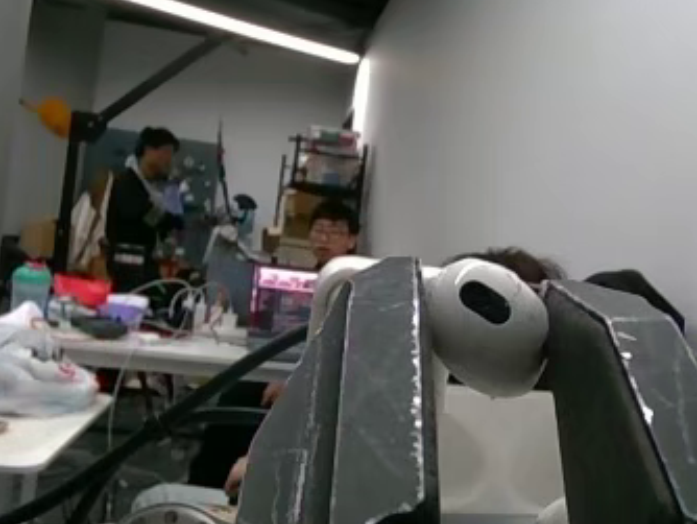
The distance between the lens and the earbud seen at 489,328 is 0.092 metres.
Along the camera's viewing axis, the spot at 15,414 is 1.638 metres out.
The camera is separated from the spot at 357,418 by 0.065 metres.
From the viewpoint of this photo, the spot at 391,466 is 0.062 metres away.
